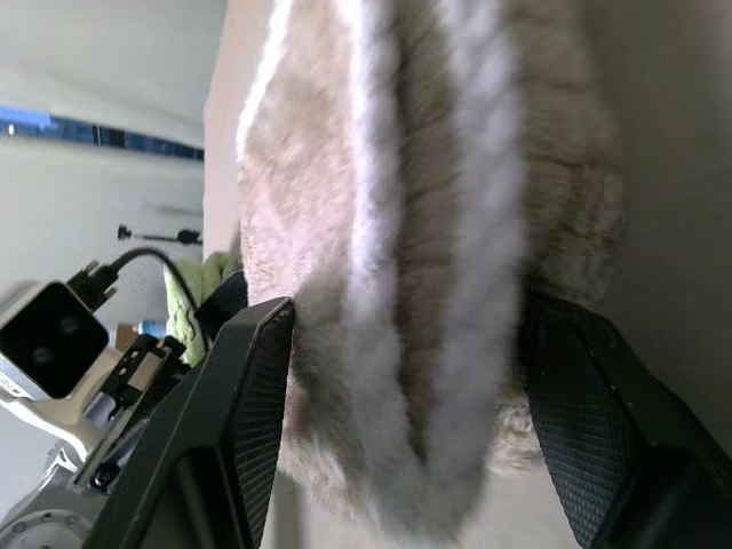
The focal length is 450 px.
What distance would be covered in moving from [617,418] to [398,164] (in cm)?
5.0

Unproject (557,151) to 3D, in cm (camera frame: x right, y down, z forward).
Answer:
(3.3, -2.0, 7.5)

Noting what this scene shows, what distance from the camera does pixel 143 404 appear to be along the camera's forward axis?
215mm

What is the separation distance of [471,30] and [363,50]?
0.018 meters

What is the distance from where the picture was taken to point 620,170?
0.079 metres

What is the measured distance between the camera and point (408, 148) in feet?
0.242

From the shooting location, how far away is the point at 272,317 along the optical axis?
0.076m

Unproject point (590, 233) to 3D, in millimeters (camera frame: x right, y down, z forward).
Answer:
(40, -7, 79)

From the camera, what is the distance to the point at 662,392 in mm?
63

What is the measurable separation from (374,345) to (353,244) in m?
0.017

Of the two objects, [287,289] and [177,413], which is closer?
[177,413]

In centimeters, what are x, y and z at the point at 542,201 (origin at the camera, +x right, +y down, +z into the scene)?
(3.0, -1.2, 7.5)

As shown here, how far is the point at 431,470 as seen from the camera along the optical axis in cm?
7.3

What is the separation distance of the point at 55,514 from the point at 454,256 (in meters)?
0.272

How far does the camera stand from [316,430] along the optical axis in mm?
89

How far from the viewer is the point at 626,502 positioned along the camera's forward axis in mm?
62

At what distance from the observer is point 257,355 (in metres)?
0.071

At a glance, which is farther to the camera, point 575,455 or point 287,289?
point 287,289
